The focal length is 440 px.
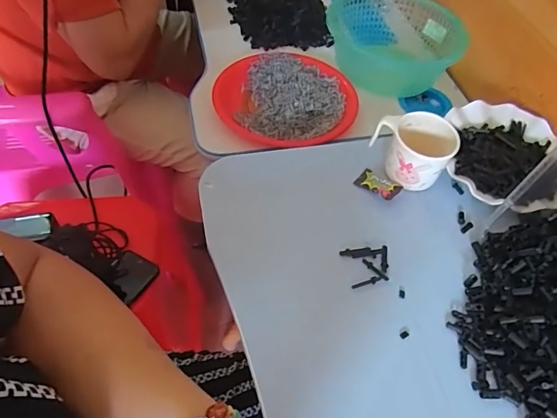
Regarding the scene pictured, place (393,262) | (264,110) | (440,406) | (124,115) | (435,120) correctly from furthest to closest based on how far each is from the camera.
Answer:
(124,115) → (264,110) → (435,120) → (393,262) → (440,406)

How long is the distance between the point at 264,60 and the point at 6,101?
44.2cm

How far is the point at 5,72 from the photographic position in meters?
0.892

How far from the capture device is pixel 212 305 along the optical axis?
1167mm

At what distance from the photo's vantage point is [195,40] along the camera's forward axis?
1108 millimetres

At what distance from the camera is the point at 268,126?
2.252ft

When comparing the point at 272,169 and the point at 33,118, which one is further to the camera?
the point at 33,118

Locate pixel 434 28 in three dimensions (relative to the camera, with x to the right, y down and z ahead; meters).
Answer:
(0.297, -0.345, 0.821)

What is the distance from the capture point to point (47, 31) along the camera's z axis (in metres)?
0.776

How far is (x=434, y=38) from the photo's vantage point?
32.12 inches

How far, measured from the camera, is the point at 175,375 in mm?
289

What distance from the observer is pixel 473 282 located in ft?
1.535

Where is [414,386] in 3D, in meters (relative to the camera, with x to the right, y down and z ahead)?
(0.129, 0.169, 0.409)

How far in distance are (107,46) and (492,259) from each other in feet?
2.261

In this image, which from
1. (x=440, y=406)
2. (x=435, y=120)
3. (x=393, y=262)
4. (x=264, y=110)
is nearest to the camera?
(x=440, y=406)

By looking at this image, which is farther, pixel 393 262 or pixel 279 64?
pixel 279 64

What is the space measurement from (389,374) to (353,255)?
130mm

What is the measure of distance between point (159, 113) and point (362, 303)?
645 mm

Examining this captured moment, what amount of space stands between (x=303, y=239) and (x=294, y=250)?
0.016 metres

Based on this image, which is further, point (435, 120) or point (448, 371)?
point (435, 120)

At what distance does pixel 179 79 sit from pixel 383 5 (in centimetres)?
56.5

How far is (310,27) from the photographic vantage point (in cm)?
86.6

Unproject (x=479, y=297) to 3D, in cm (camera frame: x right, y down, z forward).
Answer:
(21.6, 9.4, 45.8)
